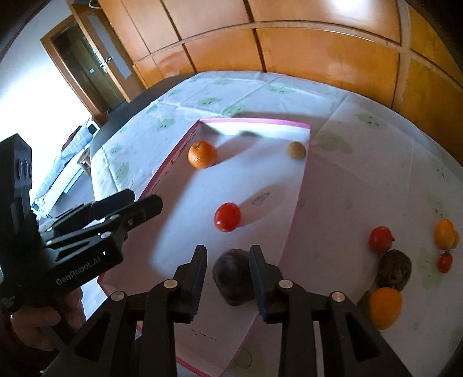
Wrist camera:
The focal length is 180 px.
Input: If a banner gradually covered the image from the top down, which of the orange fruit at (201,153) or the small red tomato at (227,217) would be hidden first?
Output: The orange fruit.
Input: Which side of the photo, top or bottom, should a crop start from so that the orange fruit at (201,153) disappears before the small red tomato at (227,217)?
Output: Top.
